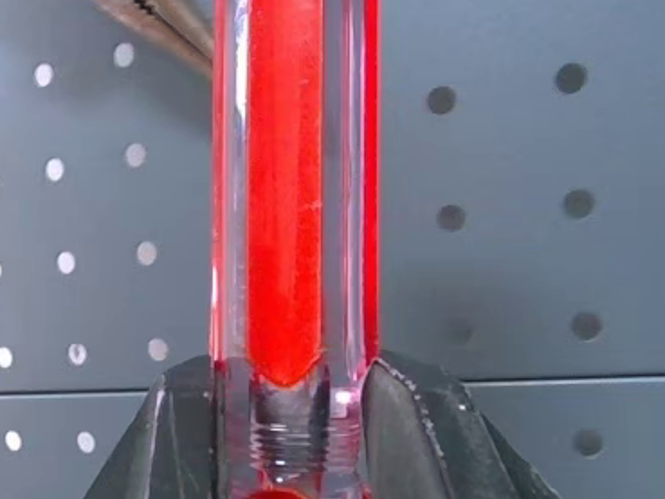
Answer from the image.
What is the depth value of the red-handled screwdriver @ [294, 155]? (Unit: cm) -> 10.1 centimetres.
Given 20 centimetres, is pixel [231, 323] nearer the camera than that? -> Yes.
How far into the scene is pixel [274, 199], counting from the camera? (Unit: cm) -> 10.0 centimetres.
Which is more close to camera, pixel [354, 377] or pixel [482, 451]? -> Pixel [482, 451].
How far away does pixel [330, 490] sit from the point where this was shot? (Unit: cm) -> 9.8 centimetres.
